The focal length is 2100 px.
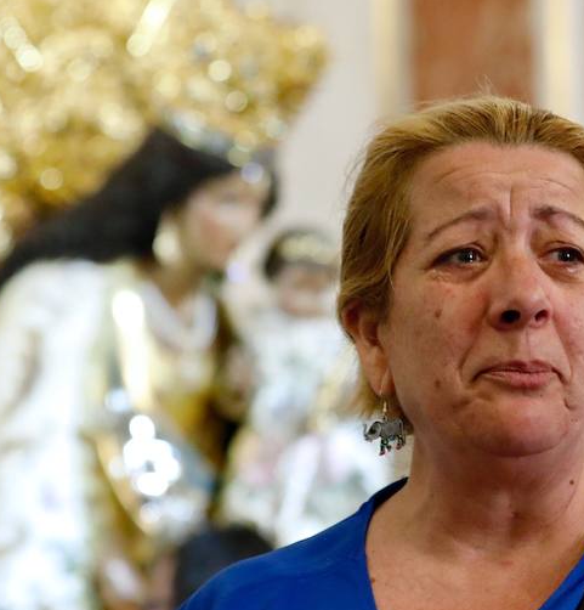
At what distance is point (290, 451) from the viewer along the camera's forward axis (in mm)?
5629

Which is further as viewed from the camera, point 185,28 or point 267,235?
point 267,235

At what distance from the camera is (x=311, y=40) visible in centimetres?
646

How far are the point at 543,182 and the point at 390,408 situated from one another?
0.32m

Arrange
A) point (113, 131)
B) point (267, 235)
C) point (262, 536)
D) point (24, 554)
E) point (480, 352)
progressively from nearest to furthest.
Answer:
point (480, 352) → point (262, 536) → point (24, 554) → point (113, 131) → point (267, 235)

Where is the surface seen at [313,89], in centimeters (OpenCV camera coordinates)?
(8, -78, 766)

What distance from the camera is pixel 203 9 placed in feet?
20.9

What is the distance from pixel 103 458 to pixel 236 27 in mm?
1582

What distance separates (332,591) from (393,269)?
1.07 ft

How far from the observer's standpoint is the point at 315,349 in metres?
5.85

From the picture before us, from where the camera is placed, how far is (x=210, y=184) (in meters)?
5.62

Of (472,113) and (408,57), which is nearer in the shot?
(472,113)

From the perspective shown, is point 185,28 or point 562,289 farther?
point 185,28

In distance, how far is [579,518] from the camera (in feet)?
6.64

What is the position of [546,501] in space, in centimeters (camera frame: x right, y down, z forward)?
(25, 19, 201)

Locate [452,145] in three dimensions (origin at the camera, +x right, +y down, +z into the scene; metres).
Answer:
(0.16, -0.16, 2.09)

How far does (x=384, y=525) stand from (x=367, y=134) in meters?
0.49

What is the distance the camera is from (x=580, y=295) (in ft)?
6.50

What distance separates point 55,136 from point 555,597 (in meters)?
4.55

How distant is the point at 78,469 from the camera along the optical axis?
5.39 m

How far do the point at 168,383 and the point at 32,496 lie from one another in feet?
1.65

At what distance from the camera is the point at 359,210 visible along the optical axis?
7.11 ft

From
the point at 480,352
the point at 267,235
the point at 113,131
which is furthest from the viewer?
the point at 267,235
